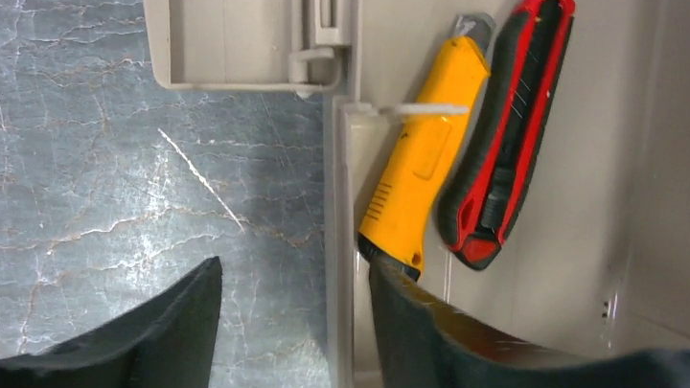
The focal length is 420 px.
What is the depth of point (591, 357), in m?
0.272
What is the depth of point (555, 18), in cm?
20.3
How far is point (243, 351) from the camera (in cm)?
23.9
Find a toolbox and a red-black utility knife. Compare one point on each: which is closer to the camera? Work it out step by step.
Toolbox: pixel (586, 288), depth ≈ 25.4 cm
Red-black utility knife: pixel (482, 196), depth ≈ 21.5 cm
Compare the depths: 21.5 < 25.4
Closer: red-black utility knife
